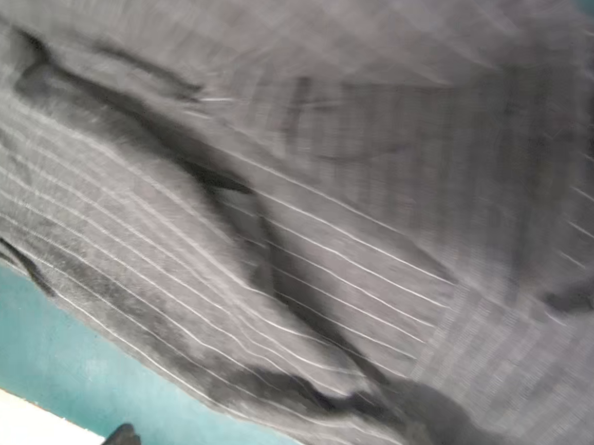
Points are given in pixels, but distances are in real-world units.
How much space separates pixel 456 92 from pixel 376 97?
3.5 centimetres

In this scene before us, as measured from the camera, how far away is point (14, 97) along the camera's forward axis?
18.7 cm

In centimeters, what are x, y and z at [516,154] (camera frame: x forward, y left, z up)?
(17.1, -9.8, 2.8)

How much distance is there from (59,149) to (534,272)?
10.31 inches

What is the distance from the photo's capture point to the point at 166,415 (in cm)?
22.2

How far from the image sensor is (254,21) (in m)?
0.154

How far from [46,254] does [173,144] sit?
0.115m

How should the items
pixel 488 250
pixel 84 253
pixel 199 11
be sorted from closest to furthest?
pixel 199 11 < pixel 488 250 < pixel 84 253

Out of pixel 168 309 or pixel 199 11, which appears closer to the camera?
pixel 199 11

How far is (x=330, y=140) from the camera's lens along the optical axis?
0.590 ft

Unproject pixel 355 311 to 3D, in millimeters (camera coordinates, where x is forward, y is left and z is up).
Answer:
(196, -32, -47)

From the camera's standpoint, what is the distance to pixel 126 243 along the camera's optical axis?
200 mm

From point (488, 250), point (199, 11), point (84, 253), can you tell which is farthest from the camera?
point (84, 253)

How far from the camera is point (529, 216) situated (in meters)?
0.173

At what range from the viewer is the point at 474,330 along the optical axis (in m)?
0.189

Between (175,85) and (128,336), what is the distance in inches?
5.51

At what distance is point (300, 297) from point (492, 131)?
11.8 cm

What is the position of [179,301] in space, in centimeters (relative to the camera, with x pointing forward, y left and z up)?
(20.1, 7.2, -4.5)

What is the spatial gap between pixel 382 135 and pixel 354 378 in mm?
125

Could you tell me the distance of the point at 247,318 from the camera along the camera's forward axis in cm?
19.1

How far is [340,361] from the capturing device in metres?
0.193

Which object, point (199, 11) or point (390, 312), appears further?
point (390, 312)

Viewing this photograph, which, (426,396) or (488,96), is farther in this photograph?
(426,396)
